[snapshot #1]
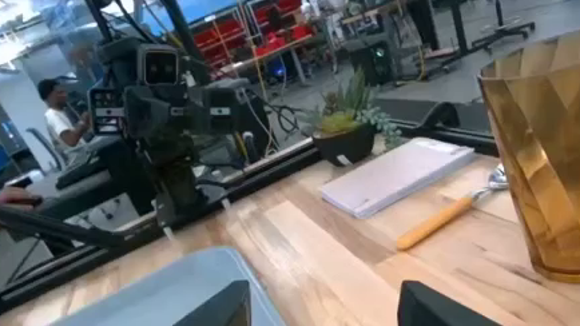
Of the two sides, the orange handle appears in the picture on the right.
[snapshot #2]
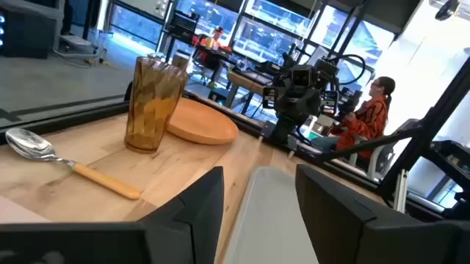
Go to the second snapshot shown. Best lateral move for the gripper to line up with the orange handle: left.
